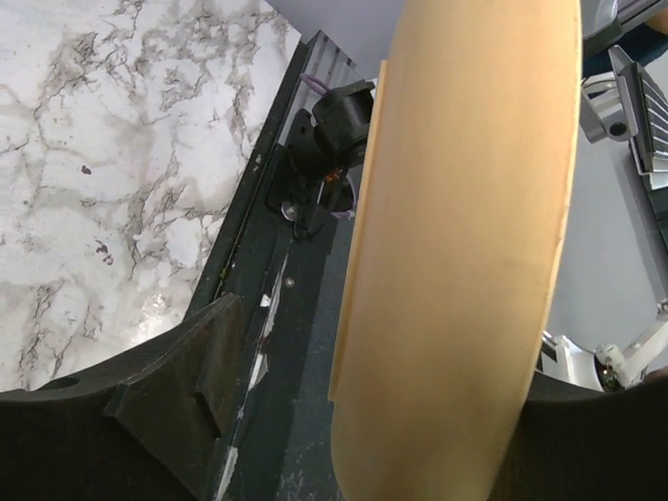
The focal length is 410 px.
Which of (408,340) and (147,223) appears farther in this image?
(147,223)

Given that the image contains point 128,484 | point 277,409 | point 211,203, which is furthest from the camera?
point 211,203

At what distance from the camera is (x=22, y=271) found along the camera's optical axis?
324mm

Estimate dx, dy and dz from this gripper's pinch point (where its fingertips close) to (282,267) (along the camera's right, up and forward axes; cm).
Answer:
(-6.1, 0.4, 35.5)

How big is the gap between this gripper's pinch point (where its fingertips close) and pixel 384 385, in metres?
0.067

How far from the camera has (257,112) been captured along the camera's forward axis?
0.568 meters

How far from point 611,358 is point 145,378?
1011mm

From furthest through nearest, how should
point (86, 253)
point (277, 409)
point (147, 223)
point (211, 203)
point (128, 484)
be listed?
1. point (211, 203)
2. point (277, 409)
3. point (147, 223)
4. point (86, 253)
5. point (128, 484)

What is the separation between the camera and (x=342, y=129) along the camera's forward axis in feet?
1.572

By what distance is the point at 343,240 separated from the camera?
0.598m

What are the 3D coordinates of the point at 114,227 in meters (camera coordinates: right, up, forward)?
(-0.211, 0.027, 0.384)

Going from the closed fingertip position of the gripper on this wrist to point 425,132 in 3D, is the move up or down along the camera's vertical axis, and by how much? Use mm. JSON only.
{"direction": "up", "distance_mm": 44}

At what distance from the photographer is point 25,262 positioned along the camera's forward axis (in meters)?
0.327

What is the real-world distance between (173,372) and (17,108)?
0.406m

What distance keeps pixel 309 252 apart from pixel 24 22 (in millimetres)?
376

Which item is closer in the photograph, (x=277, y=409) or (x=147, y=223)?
(x=147, y=223)

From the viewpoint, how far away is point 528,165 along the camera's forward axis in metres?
0.075

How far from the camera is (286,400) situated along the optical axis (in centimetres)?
44.7

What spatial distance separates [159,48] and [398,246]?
526 millimetres

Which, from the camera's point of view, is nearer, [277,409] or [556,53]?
[556,53]

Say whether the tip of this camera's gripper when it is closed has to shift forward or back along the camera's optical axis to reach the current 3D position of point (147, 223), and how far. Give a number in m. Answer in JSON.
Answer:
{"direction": "forward", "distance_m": 0.259}

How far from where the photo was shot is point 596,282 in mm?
2362

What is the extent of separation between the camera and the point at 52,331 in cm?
32.4

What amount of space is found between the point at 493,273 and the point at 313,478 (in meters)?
0.435

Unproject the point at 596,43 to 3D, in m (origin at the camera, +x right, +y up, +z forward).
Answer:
(0.305, 0.250, 0.477)

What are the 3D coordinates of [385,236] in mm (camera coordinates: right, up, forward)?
(10, 4, 88)
